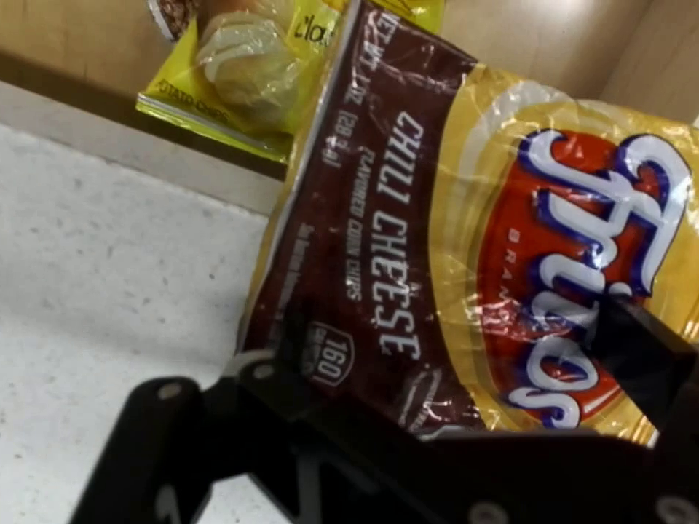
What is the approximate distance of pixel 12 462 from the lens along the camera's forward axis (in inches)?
8.34

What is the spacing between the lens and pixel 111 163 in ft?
0.520

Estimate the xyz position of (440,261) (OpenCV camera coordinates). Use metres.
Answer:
(0.025, 0.000, 0.147)

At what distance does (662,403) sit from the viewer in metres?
0.128

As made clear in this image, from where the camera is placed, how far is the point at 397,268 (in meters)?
0.147

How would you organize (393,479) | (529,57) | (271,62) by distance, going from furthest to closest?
(529,57)
(271,62)
(393,479)

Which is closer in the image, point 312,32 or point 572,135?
point 572,135

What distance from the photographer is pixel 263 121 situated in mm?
251

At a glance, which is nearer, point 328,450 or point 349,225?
point 328,450

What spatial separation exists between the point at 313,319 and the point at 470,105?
71 millimetres

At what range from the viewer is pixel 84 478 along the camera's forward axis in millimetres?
214

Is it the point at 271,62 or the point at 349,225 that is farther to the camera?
the point at 271,62

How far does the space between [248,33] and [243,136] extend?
4.6 cm

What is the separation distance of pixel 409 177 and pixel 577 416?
0.290 ft

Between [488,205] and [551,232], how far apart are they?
0.063 ft

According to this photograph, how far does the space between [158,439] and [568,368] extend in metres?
0.116

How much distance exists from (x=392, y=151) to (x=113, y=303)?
0.107 meters

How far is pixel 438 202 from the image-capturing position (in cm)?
14.4

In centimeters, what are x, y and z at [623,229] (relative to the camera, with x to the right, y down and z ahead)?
(7.6, -0.9, 14.7)

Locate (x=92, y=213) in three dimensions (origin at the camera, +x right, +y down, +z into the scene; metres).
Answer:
(-0.079, -0.015, 0.165)

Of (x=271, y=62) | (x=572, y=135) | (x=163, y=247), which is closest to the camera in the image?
(x=572, y=135)

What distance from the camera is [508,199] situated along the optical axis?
14.3cm

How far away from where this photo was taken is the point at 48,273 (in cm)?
17.5
